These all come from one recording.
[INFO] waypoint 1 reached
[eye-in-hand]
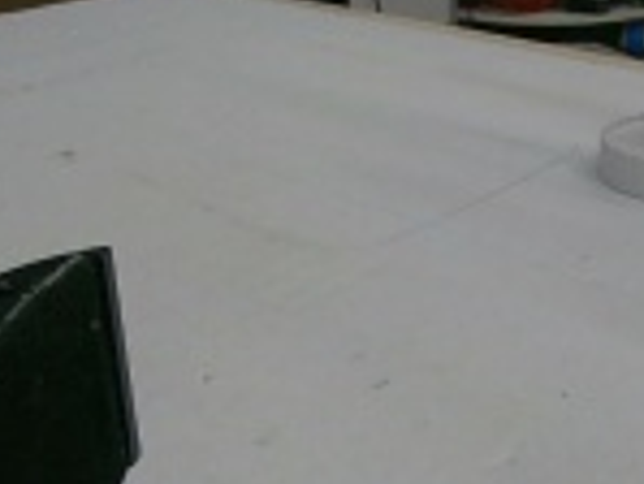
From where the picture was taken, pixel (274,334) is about 10.3 inches away.
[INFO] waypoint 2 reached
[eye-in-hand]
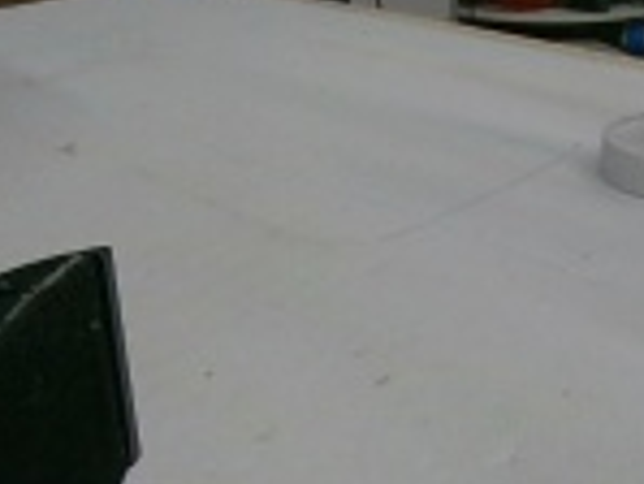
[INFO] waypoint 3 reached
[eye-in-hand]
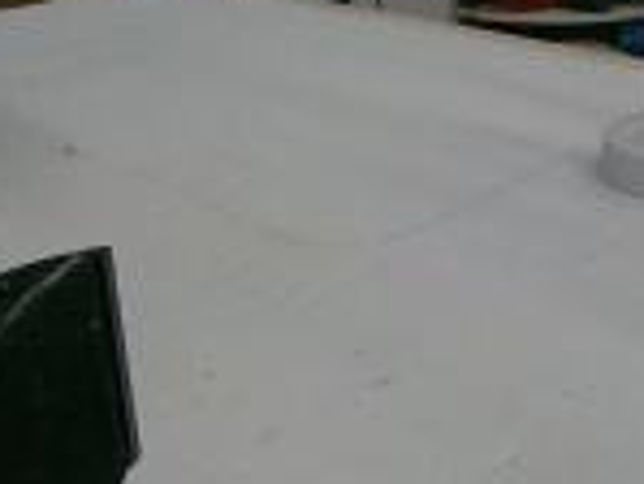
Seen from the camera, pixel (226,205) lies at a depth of 13.6 inches.
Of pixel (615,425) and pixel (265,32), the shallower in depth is pixel (615,425).
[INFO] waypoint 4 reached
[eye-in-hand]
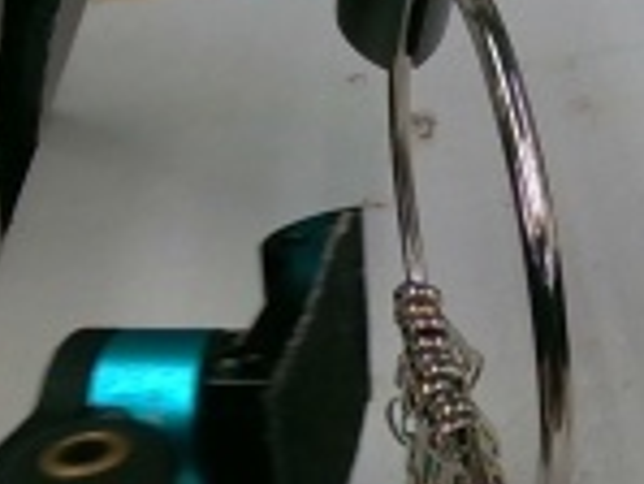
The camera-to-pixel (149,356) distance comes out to 3.5 inches.
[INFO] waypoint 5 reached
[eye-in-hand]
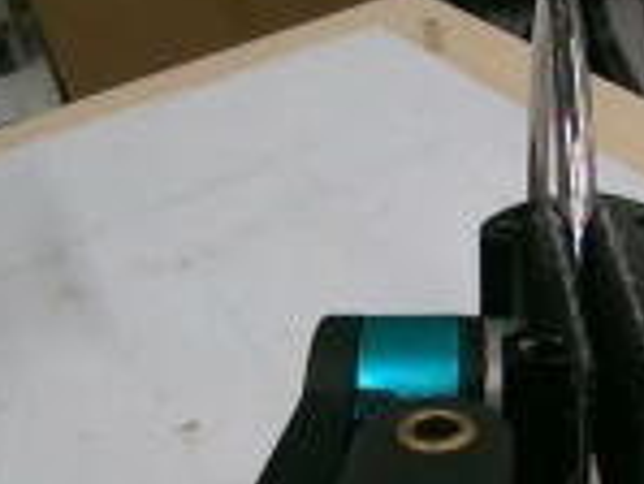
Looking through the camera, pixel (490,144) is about 20.1 inches away.
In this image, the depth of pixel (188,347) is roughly 16.4 inches.
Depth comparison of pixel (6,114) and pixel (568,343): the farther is pixel (6,114).
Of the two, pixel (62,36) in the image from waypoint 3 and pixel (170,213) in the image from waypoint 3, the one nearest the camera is pixel (170,213) in the image from waypoint 3.
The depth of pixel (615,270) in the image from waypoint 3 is 10.7 inches.
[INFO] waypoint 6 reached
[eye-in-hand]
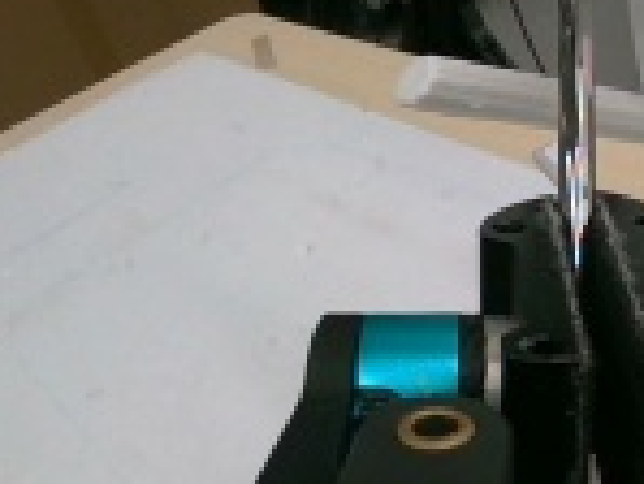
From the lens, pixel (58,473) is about 13.5 inches away.
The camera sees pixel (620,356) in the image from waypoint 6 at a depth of 3.4 inches.
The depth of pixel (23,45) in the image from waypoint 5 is 87.2 inches.
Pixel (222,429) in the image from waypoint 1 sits 8.8 inches from the camera.
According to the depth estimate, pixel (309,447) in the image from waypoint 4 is 3.5 inches from the camera.
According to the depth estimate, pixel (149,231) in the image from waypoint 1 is 13.1 inches from the camera.
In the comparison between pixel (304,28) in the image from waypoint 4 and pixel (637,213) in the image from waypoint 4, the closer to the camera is pixel (637,213) in the image from waypoint 4.
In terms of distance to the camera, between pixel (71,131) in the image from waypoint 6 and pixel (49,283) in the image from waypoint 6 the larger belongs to pixel (71,131) in the image from waypoint 6.
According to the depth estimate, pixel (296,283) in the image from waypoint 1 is 11.3 inches from the camera.
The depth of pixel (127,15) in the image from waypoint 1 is 26.4 inches.
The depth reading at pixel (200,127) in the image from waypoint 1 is 16.9 inches.
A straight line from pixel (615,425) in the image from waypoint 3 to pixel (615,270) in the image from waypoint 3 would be 3.0 inches long.
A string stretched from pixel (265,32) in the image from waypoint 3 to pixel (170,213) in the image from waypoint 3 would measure 10.7 inches.
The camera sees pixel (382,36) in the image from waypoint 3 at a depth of 22.0 inches.
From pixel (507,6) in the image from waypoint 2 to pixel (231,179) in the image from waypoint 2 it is 115.4 inches.
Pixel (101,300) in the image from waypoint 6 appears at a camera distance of 17.0 inches.
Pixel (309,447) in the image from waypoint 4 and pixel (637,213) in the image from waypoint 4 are 11.1 inches apart.
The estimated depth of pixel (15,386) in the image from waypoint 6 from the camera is 15.6 inches.
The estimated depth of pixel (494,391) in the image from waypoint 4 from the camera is 11.4 inches.
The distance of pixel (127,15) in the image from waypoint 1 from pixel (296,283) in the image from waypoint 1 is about 17.2 inches.
